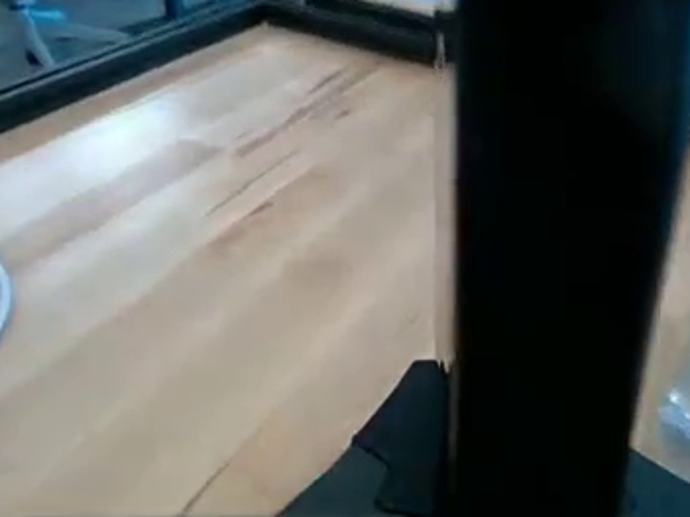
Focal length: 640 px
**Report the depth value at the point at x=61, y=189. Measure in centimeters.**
approx. 38.2 centimeters

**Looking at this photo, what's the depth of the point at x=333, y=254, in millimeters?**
approx. 338 millimeters

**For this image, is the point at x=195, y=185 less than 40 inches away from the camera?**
yes

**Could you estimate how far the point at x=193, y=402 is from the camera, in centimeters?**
approx. 26.0 centimeters

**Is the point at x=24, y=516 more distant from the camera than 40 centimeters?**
no

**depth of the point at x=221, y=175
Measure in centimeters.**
approx. 39.8 centimeters

